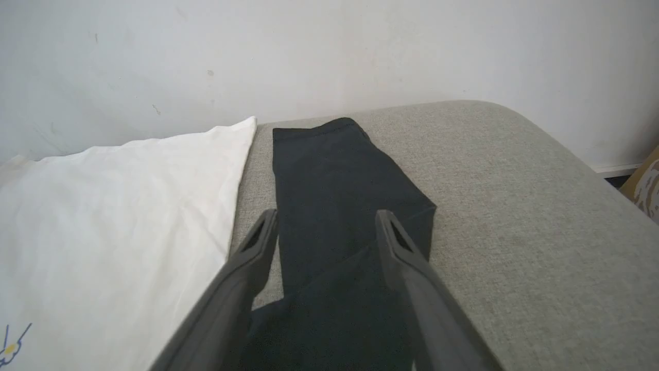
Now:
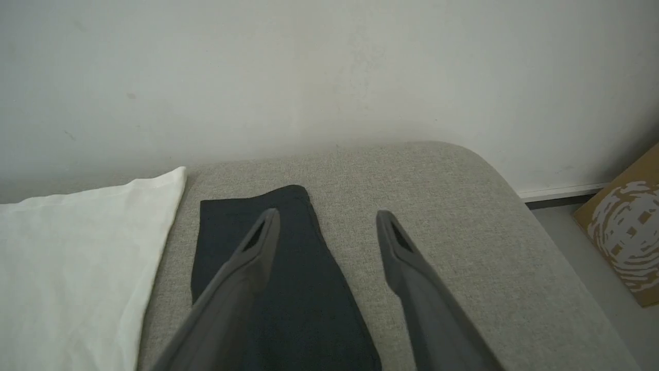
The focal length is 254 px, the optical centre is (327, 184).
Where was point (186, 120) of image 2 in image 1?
[250, 93]
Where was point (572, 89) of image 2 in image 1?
[592, 57]
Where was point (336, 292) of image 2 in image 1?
[390, 173]
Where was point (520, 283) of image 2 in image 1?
[552, 174]
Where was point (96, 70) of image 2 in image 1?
[187, 49]
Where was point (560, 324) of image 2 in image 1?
[593, 199]
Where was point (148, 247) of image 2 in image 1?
[233, 158]
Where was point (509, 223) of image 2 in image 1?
[538, 142]
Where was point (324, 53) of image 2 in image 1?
[366, 29]
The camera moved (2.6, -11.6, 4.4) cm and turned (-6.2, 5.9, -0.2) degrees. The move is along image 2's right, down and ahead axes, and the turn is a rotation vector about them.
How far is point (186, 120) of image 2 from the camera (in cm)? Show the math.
In image 1: (250, 93)
Lens distortion: small
With the camera's turn undone = (250, 93) rotated by (6.2, -5.9, 0.2) degrees = (216, 56)
Shift in y = 56 - 120 = -64 px
Pixels from centre = 56 - 184 = -128 px
Depth = (focal length × move down - pixels from centre × move ahead) / shift = (254 × (-11.6) - (-128) × 4.4) / (-64) = (-2946.4 - (-563.2)) / (-64) = -2383.2 / (-64) = 37.2 cm
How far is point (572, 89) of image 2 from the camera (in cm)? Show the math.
In image 1: (592, 57)
Lens distortion: too large to triangulate
Depth ≈ 40.1 cm
